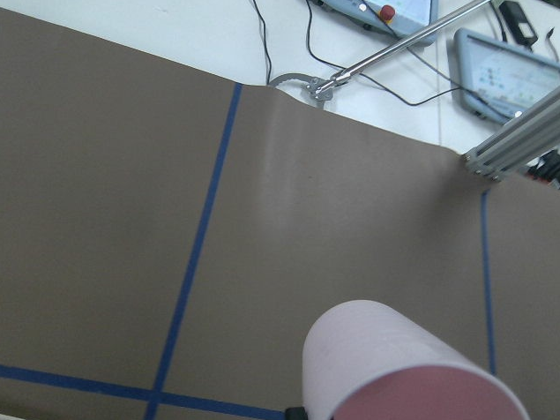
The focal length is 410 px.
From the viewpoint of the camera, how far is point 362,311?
8.07 inches

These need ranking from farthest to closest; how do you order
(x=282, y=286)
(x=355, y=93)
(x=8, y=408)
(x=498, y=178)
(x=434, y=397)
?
(x=355, y=93)
(x=498, y=178)
(x=282, y=286)
(x=8, y=408)
(x=434, y=397)

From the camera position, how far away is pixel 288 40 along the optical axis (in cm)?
75.6

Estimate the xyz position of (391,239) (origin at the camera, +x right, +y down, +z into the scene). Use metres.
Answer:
(0.140, 0.037, 0.518)

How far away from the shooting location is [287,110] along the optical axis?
0.56m

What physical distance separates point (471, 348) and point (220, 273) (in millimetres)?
310

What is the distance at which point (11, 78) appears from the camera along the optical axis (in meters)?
0.49

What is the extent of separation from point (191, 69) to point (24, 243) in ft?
0.97

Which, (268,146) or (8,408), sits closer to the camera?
(8,408)

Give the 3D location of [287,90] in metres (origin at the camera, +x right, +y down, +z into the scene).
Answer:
(0.014, -0.205, 0.706)

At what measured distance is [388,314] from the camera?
0.658 feet

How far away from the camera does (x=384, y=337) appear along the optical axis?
17.7 centimetres

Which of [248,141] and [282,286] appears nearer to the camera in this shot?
[282,286]

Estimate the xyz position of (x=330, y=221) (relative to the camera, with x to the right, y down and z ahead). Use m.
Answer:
(0.062, 0.014, 0.508)

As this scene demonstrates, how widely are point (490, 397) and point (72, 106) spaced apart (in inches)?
19.94

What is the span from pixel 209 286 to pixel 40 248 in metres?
0.18

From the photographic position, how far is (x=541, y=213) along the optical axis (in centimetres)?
59.0

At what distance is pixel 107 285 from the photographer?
1.379 ft

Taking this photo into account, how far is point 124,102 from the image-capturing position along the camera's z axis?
509 mm

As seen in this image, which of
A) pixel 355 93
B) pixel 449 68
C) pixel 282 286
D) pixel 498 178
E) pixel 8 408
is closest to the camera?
pixel 8 408

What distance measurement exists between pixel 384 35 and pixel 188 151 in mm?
524

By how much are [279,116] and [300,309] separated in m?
0.25

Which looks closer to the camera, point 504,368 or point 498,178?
point 504,368
